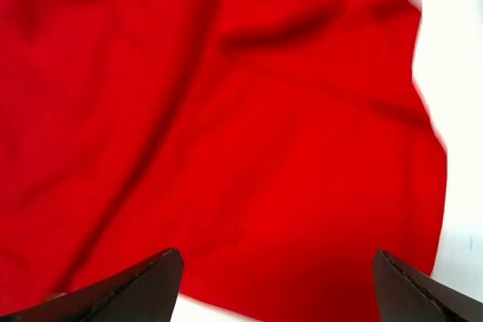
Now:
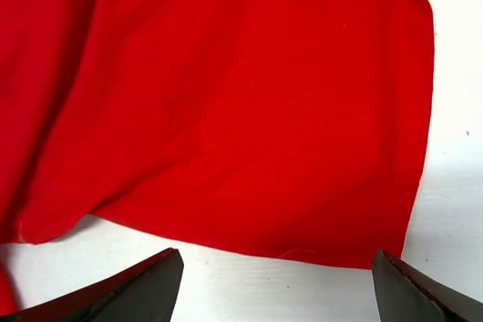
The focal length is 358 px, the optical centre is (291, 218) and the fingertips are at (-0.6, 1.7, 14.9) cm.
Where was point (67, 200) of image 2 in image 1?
[123, 265]
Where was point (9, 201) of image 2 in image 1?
[72, 261]
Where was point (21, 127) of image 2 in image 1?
[96, 202]
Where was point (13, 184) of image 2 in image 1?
[78, 248]
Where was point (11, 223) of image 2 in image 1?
[68, 279]
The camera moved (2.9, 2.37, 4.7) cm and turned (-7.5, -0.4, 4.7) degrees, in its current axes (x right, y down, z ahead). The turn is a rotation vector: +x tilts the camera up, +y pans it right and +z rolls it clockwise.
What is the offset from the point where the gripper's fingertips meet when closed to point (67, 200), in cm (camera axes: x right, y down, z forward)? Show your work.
Same point in image 1: (123, 265)
Lens distortion: small
Corrected for the turn = (123, 265) rotated by (7.5, 0.4, -4.7) degrees = (130, 231)
Parallax in x = 130 - 67 = 63 px
Pixels from centre = 130 - 291 = -161 px
Depth = (focal length × move right - pixels from centre × move ahead) / parallax = (358 × 2.9 - (-161) × 4.7) / 63 = (1038.2 - (-756.7)) / 63 = 1794.9 / 63 = 28.5 cm
Right of the camera ≈ -18.0 cm
Down from the camera ≈ -1.5 cm
Offset = (right, down, depth) - fingertips = (-18.0, -1.5, 28.5) - (-0.6, 1.7, 14.9) = (-17.4, -3.2, 13.6) cm
Between the fingers? no
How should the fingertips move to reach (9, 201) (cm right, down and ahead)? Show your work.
Same point in image 1: (72, 261)
Lens distortion: small
Corrected for the turn = (72, 261) rotated by (7.5, 0.4, -4.7) degrees = (80, 231)
Parallax in x = 80 - 9 = 71 px
Pixels from centre = 80 - 291 = -211 px
Depth = (focal length × move right - pixels from centre × move ahead) / parallax = (358 × 2.9 - (-211) × 4.7) / 71 = (1038.2 - (-991.7)) / 71 = 2029.9 / 71 = 28.6 cm
Right of the camera ≈ -22.9 cm
Down from the camera ≈ -1.4 cm
Offset = (right, down, depth) - fingertips = (-22.9, -1.4, 28.6) - (-0.6, 1.7, 14.9) = (-22.3, -3.1, 13.7) cm
Between the fingers? no
